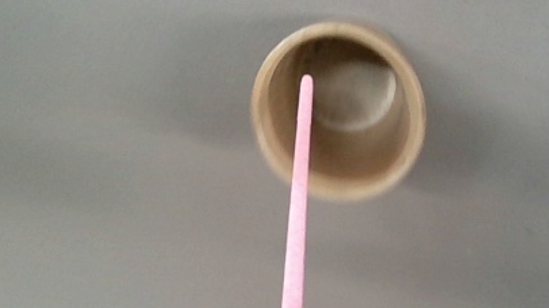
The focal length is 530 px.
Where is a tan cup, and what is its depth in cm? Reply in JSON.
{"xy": [368, 101], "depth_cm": 35.4}
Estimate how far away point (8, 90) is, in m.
0.374
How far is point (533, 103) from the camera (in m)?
0.357
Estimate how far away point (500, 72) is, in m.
0.350
